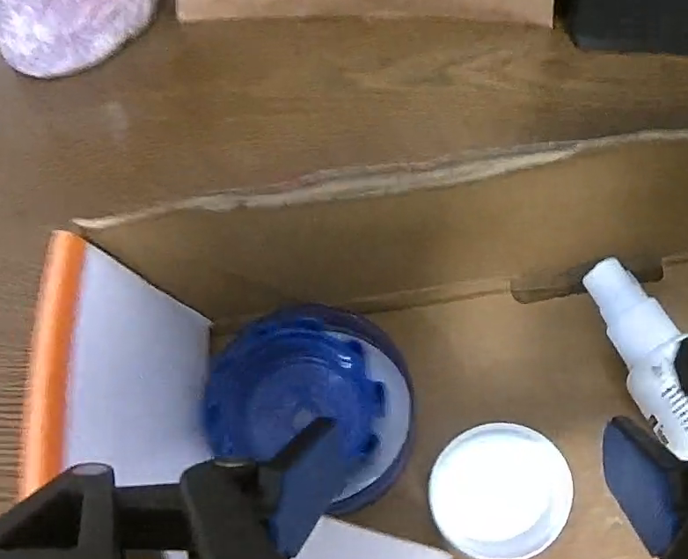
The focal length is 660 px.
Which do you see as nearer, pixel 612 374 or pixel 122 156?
pixel 612 374

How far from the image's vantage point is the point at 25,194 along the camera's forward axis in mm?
291

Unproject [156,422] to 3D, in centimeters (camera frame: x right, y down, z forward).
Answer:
(-5.5, 4.1, 18.2)

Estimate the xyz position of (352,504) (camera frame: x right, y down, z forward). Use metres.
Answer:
(0.001, 0.066, 0.187)

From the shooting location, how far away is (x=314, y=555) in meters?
0.148

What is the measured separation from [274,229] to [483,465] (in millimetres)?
89

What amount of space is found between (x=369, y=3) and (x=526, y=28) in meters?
0.081

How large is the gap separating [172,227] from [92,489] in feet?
0.333

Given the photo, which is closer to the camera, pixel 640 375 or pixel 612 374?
pixel 640 375

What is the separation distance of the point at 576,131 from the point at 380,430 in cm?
16.0

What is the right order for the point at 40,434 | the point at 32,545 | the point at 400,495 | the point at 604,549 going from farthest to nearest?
the point at 400,495
the point at 604,549
the point at 40,434
the point at 32,545

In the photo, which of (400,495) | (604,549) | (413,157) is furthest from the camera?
(413,157)

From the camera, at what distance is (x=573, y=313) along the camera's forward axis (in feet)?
0.704

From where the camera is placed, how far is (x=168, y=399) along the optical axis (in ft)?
0.625

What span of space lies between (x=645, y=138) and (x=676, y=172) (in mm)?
22

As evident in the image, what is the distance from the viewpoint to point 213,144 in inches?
11.37

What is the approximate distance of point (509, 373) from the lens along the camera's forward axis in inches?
8.16

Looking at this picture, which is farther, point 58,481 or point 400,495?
point 400,495

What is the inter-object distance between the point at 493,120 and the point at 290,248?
126mm

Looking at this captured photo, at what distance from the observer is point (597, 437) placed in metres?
0.191

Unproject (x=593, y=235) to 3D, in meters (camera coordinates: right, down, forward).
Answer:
(0.081, -0.014, 0.203)

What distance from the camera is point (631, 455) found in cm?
11.6

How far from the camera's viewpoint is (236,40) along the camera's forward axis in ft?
1.077
